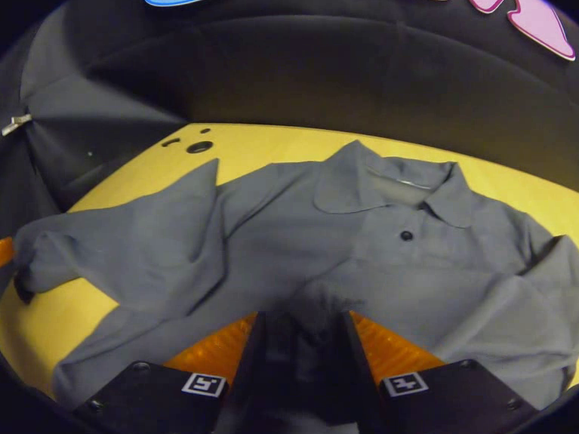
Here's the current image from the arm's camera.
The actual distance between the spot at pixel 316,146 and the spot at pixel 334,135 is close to 2.5 inches.
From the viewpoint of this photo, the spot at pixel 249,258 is 9.1 inches away.
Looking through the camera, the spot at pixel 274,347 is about 6.2 inches away.
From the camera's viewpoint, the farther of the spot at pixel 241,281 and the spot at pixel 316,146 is the spot at pixel 316,146.
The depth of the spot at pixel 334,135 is 17.3 inches.
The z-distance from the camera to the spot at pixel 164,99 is 17.1 inches.
